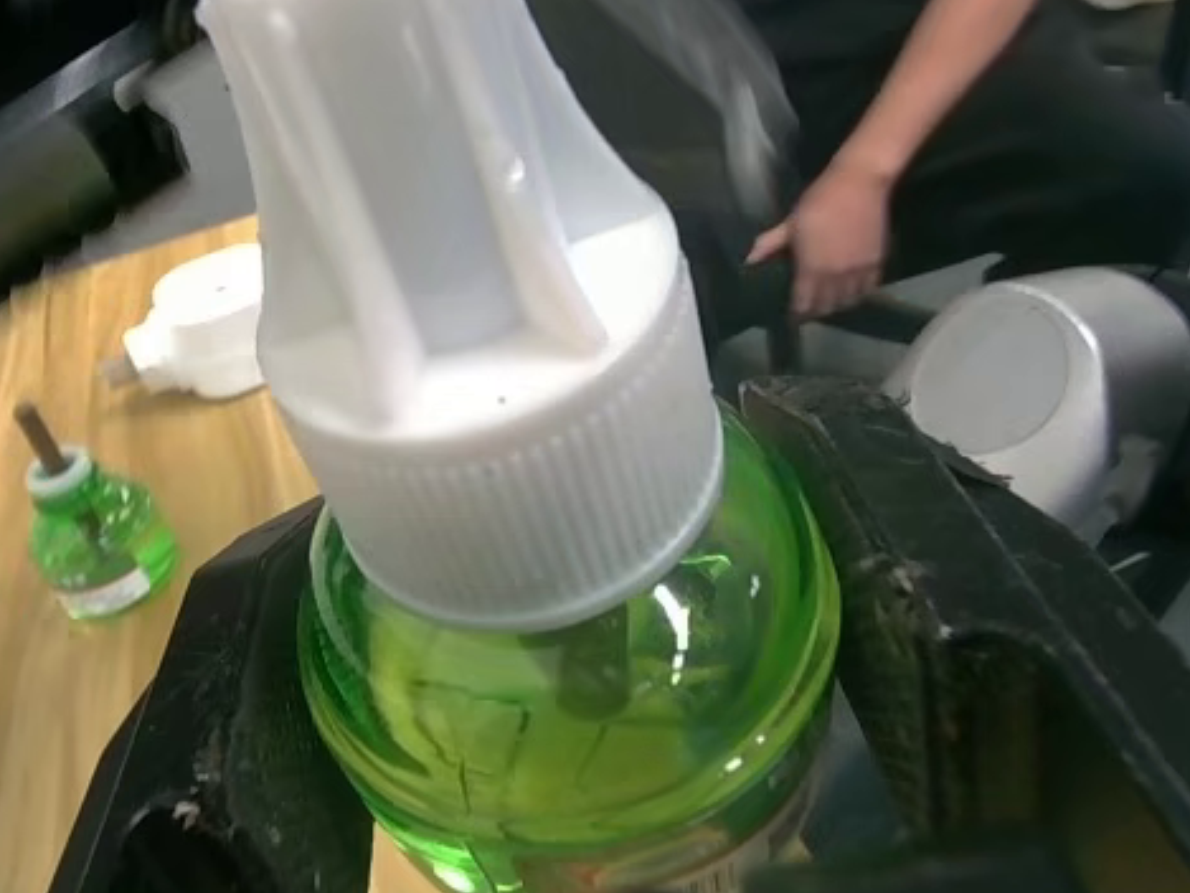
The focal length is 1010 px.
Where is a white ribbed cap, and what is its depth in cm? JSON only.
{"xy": [437, 239], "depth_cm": 5.7}
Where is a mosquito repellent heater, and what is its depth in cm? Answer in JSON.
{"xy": [201, 333], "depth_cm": 41.6}
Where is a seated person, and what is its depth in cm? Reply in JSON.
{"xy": [983, 90], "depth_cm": 88.5}
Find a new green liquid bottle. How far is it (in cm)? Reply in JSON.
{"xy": [564, 673], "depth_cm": 6.6}
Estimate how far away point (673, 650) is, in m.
0.067
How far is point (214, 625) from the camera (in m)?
0.072
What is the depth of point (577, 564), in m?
0.061
